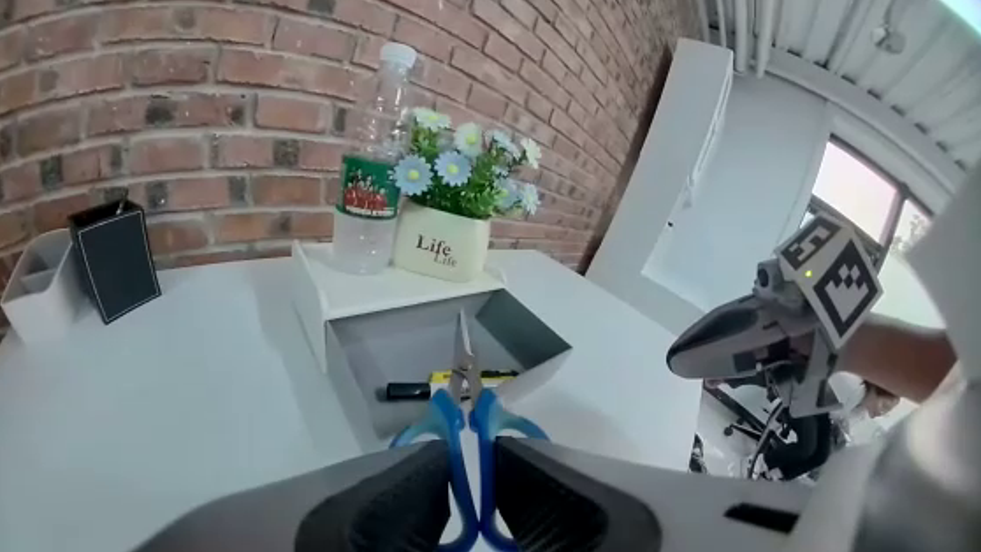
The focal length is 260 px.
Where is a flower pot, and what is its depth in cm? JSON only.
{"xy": [435, 243], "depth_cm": 29.1}
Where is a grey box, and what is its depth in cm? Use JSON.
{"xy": [377, 350], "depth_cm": 27.0}
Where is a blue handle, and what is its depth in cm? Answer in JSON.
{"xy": [489, 419], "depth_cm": 11.6}
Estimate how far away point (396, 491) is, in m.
0.066
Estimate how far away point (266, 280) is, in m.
0.332
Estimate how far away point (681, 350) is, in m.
0.197
